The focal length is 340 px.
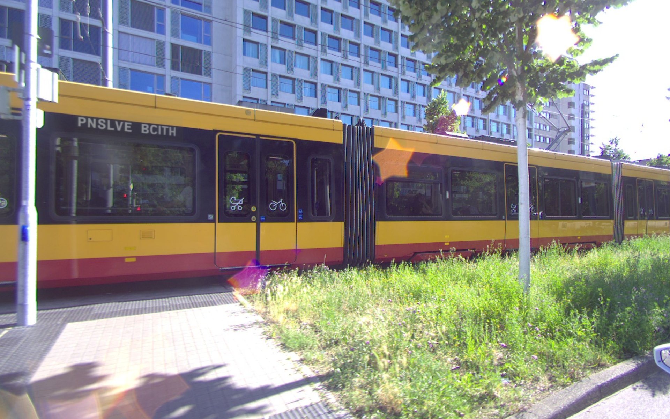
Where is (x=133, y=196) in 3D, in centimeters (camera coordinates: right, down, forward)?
(-331, -25, 558)

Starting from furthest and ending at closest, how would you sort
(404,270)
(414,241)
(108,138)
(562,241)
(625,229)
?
(625,229) → (562,241) → (414,241) → (404,270) → (108,138)

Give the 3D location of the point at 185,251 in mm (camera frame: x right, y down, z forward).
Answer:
(-2614, 645, 5900)

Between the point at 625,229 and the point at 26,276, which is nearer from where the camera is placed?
the point at 26,276

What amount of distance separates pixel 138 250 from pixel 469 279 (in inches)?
238

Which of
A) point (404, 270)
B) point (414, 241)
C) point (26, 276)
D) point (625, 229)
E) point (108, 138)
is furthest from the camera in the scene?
point (625, 229)

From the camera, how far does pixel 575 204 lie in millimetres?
11867

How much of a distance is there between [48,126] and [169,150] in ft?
5.26

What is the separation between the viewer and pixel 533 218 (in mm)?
10361

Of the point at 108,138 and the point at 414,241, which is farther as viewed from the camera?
the point at 414,241

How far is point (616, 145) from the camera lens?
28.9 meters

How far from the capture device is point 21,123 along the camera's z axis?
4020 millimetres

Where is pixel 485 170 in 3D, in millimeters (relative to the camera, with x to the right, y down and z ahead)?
(4070, -1094, 9425)

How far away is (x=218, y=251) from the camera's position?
614cm

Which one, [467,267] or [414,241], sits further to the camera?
[414,241]

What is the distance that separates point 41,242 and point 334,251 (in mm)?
4871

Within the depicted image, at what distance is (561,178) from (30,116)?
13.0 metres

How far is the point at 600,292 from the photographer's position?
4938 millimetres

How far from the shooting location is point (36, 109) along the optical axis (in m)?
4.34

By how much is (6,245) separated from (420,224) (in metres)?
7.51

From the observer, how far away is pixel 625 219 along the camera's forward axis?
1312cm

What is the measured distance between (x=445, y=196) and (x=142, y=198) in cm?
705

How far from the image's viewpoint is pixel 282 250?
670 cm
